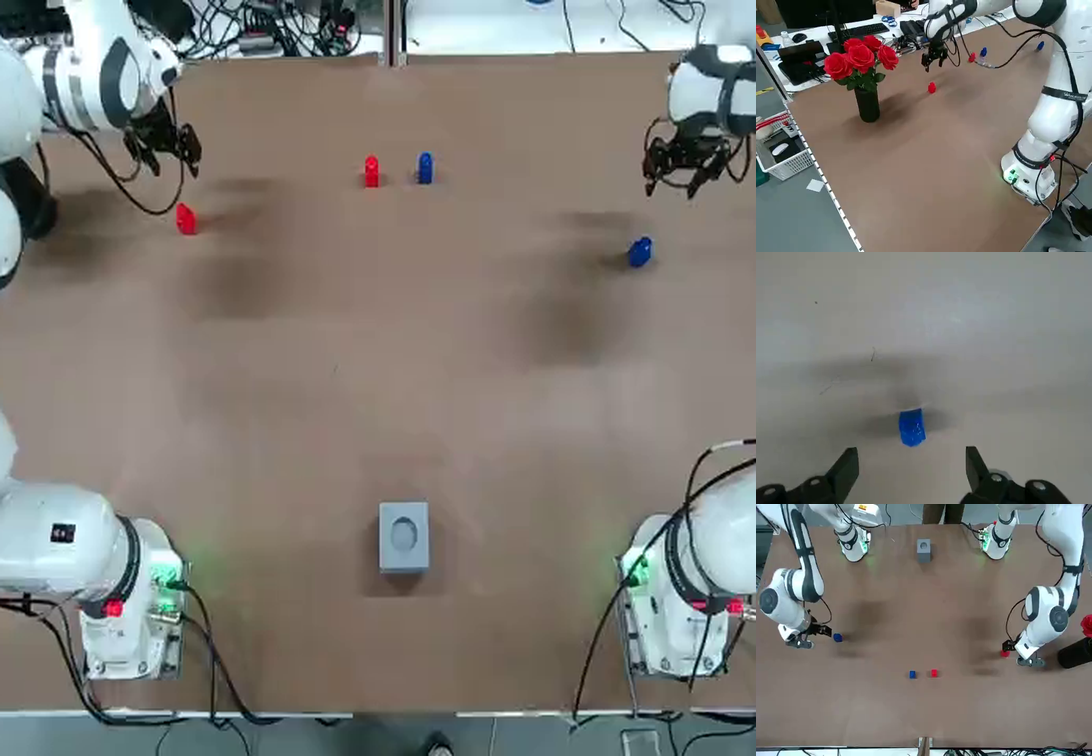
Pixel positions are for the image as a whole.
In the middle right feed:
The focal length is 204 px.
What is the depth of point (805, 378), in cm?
27.4
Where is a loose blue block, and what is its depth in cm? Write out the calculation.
Position in the image: (911, 427)
Edge pixels: (899, 429), (923, 426)
Apparent size = √((923 - 899)² + (429 - 426)²) = 24 px
Physical size ≈ 3.1 cm
Depth = focal length × physical size / apparent size = 204 × 3.1 / 24 = 26.3 cm
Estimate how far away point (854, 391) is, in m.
0.28
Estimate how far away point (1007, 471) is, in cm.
31.3
